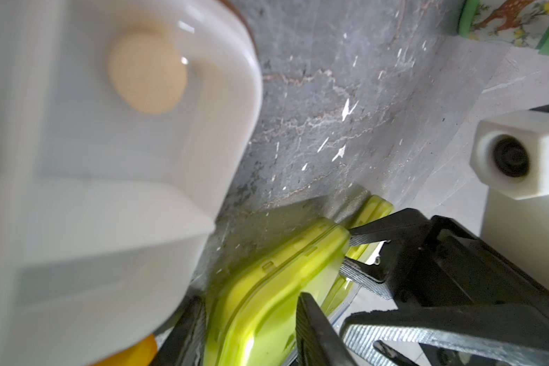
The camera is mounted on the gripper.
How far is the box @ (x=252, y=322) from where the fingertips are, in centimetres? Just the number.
1.1

